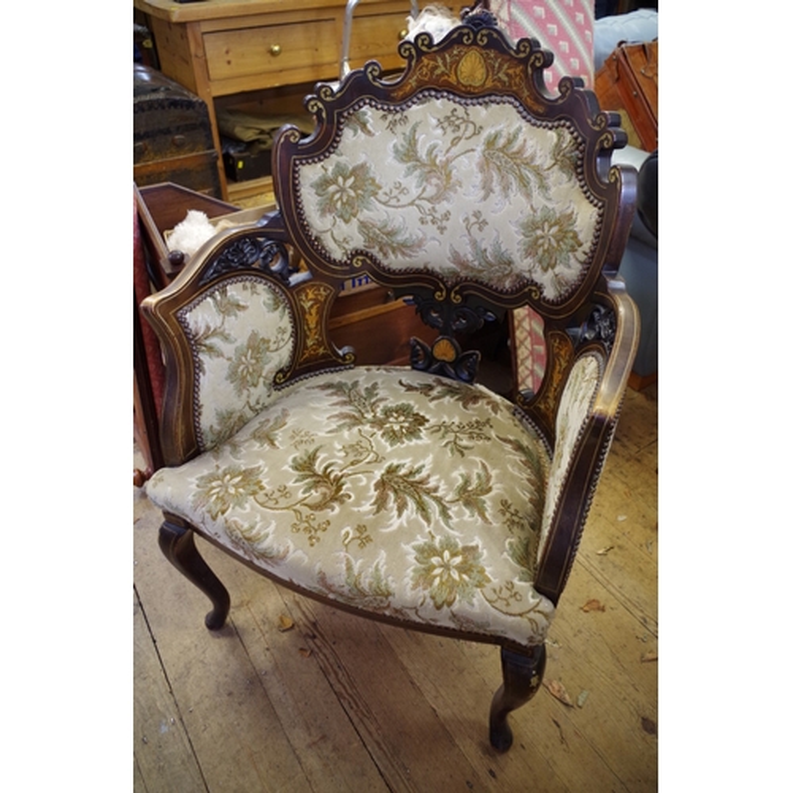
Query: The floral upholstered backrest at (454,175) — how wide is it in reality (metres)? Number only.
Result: 0.49
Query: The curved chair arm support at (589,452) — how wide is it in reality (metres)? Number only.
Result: 0.06
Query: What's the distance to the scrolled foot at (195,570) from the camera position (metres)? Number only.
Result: 1.58
